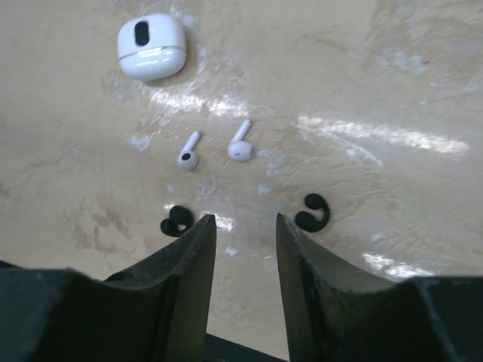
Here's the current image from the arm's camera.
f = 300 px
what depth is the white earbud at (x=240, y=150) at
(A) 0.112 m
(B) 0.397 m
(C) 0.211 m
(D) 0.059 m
C
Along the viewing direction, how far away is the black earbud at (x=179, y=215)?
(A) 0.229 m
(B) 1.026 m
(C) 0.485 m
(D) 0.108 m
A
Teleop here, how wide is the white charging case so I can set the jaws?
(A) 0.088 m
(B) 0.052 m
B
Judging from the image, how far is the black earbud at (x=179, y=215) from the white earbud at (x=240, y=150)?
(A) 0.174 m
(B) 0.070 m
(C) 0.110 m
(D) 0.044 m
B
